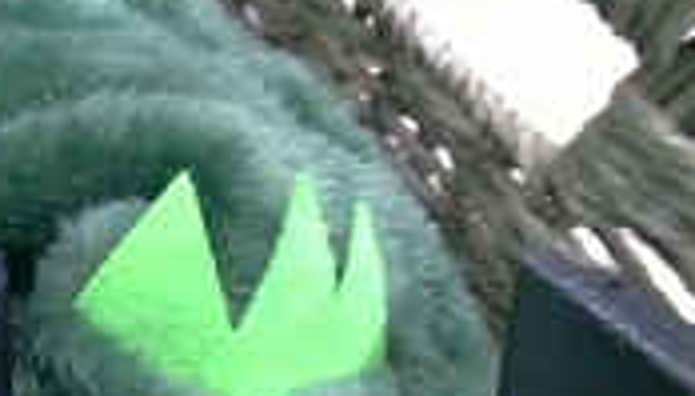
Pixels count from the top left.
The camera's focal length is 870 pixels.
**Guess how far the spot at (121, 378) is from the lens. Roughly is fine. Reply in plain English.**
0.10 m or so.

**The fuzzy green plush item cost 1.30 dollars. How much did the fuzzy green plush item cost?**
The fuzzy green plush item cost 1.30 dollars.

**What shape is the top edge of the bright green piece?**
Jagged, with pointed triangular spikes.

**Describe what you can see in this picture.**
A fuzzy, dark green plush item fills much of the left side, with a bright lime-green pointed piece on it. Behind it is a coarse, brownish-grey woven surface with gaps and a bright white opening. Dark gripper parts show at the lower right and the left edge.

